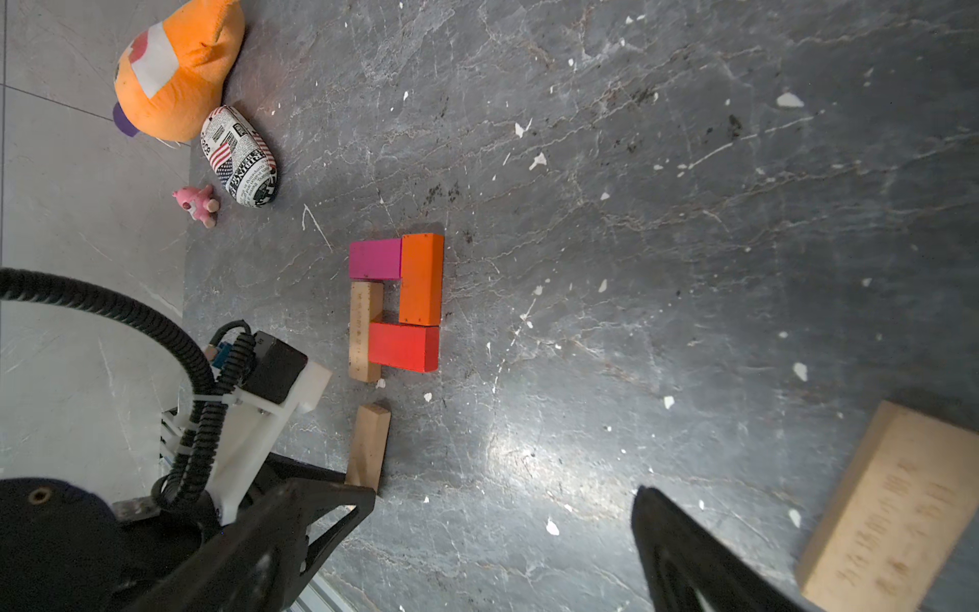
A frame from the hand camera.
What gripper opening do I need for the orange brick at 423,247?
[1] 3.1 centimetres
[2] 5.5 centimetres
[1]
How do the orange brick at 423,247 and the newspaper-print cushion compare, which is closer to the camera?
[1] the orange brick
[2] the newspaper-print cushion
[1]
